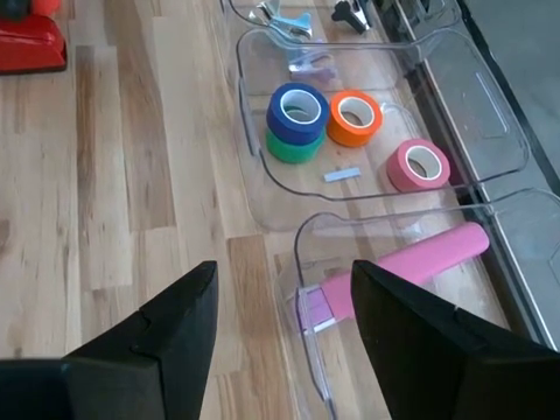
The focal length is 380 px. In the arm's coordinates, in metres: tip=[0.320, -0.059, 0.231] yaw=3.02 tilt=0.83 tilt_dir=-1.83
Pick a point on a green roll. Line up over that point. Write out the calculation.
Green roll: at (289, 153)
Spot straight below the gripper: (222, 357)
Error right in the image: about 0.061 m
Error up in the image: about 0.200 m
Image right, in the arm's axes = (cos(yaw), sin(yaw)) = (cos(3.02), sin(3.02)) = (-0.993, 0.121)
Image up, in the arm's axes = (-sin(yaw), cos(yaw)) = (-0.121, -0.993)
Move = error right * image right + error up * image up = 0.061 * (-0.993, 0.121) + 0.200 * (-0.121, -0.993) = (-0.085, -0.191) m
New position = tip + move = (0.320, -0.059) + (-0.085, -0.191) = (0.235, -0.250) m
Length of the move = sqrt((-0.085)^2 + (-0.191)^2) = 0.209 m
Lined up already (within 0.02 m)? 0.209 >= 0.02, so no
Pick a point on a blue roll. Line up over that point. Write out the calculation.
Blue roll: at (298, 116)
Spot straight below the gripper: (222, 357)
Error right in the image: about 0.065 m
Error up in the image: about 0.232 m
Image right, in the arm's axes = (cos(yaw), sin(yaw)) = (cos(3.02), sin(3.02)) = (-0.993, 0.121)
Image up, in the arm's axes = (-sin(yaw), cos(yaw)) = (-0.121, -0.993)
Move = error right * image right + error up * image up = 0.065 * (-0.993, 0.121) + 0.232 * (-0.121, -0.993) = (-0.093, -0.223) m
New position = tip + move = (0.320, -0.059) + (-0.093, -0.223) = (0.227, -0.282) m
Length of the move = sqrt((-0.093)^2 + (-0.223)^2) = 0.242 m
Lined up already (within 0.02 m)? 0.242 >= 0.02, so no
